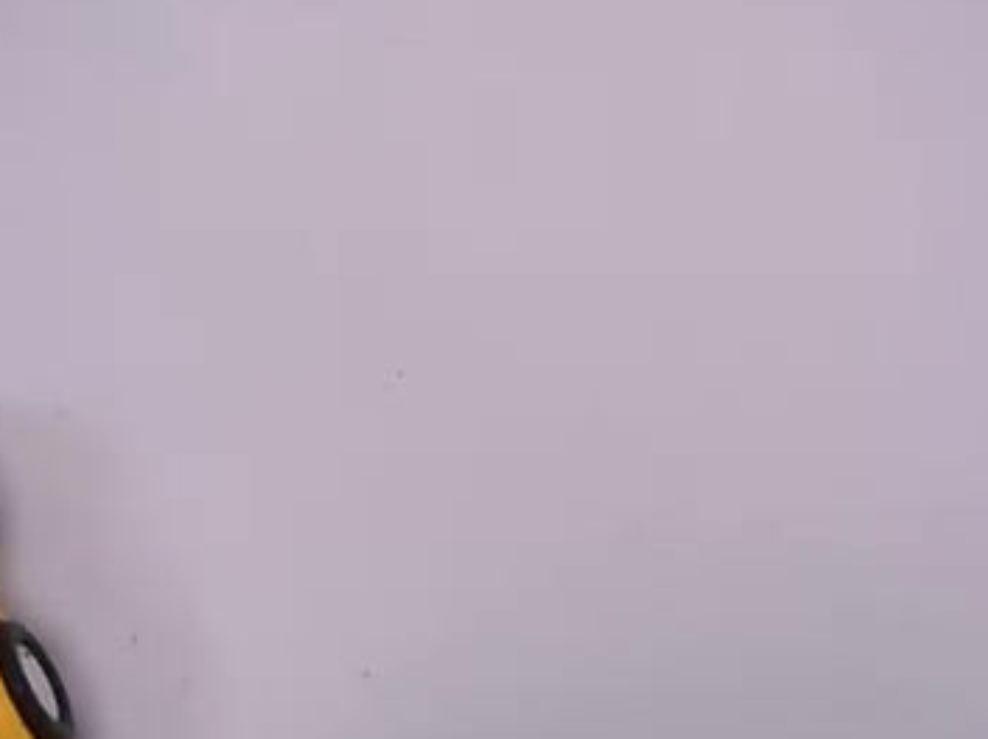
range to the dark wheel at pixel x=29, y=676 from gripper tips	15.1 cm
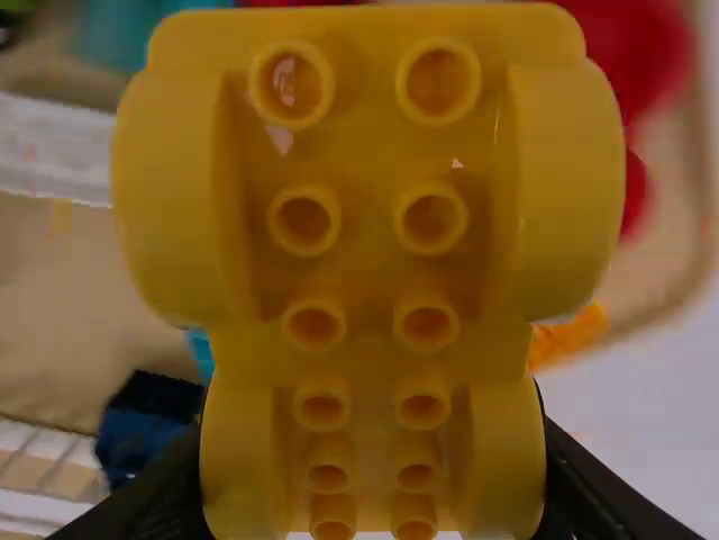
range to the yellow block at pixel x=365, y=278 from gripper tips	4.5 cm
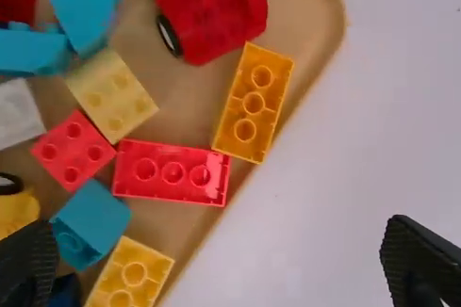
range to the yellow block at pixel x=254, y=104 from gripper tips	12.6 cm
